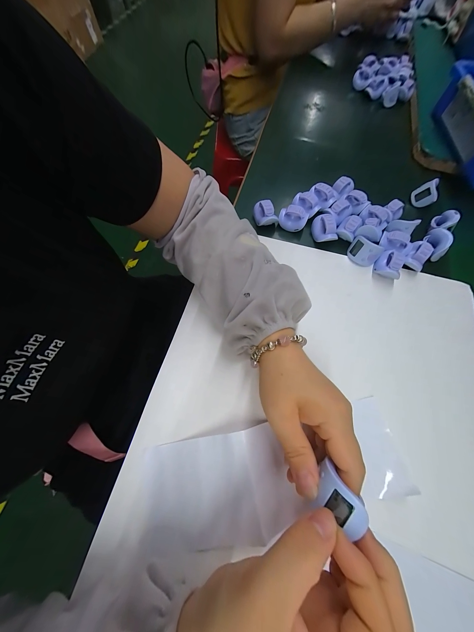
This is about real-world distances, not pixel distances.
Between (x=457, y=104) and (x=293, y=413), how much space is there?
1.886 ft

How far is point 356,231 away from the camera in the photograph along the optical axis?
0.28 metres

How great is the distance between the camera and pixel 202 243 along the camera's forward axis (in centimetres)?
22.2

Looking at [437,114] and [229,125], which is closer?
[437,114]

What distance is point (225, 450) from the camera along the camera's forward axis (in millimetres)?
196

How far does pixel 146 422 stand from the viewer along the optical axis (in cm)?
22.3

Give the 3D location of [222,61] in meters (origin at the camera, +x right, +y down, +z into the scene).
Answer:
(-0.044, -0.759, 0.613)

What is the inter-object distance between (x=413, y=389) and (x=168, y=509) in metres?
0.38

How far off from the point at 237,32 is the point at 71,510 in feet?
5.19

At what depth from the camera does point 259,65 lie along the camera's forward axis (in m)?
0.57

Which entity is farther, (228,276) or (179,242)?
(179,242)

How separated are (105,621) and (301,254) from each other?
1.245ft

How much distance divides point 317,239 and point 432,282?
17.2 centimetres

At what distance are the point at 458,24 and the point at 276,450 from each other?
94.6 centimetres

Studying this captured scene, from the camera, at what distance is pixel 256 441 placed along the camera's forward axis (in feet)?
0.65

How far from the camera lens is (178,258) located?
0.25 meters

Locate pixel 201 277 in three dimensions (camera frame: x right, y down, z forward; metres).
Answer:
(-0.040, -0.043, 0.230)

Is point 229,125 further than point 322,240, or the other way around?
point 229,125

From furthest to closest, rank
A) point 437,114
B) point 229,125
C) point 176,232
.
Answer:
point 229,125
point 437,114
point 176,232

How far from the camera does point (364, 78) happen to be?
0.43 metres

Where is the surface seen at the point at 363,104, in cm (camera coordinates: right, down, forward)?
(28.6, -47.8, 46.4)

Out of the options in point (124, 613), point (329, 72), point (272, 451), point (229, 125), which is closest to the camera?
point (124, 613)

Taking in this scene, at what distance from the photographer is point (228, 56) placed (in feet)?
1.94
